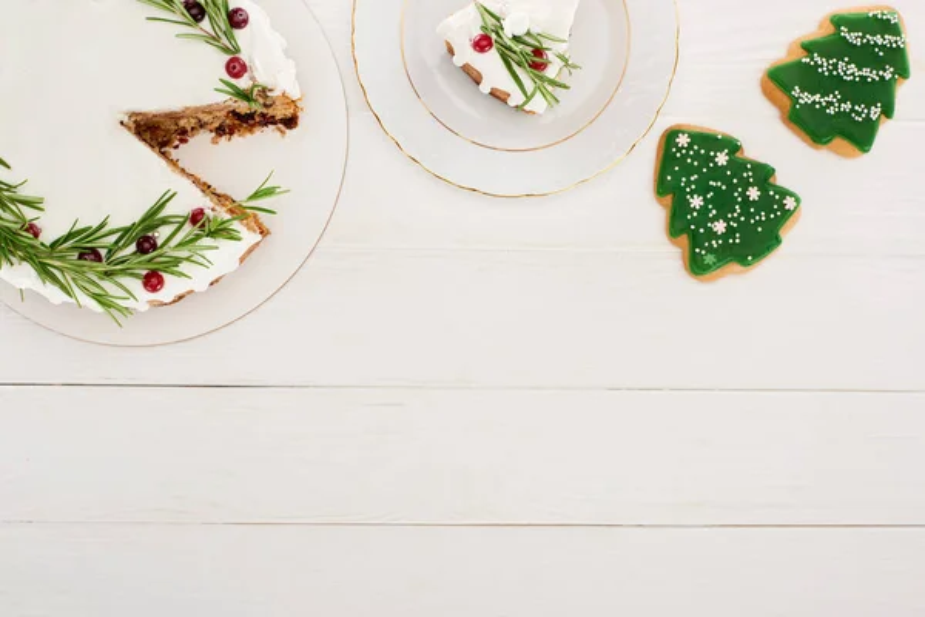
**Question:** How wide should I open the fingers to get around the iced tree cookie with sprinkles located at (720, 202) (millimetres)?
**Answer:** 83

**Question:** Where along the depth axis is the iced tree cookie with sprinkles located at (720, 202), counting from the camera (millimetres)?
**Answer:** 812

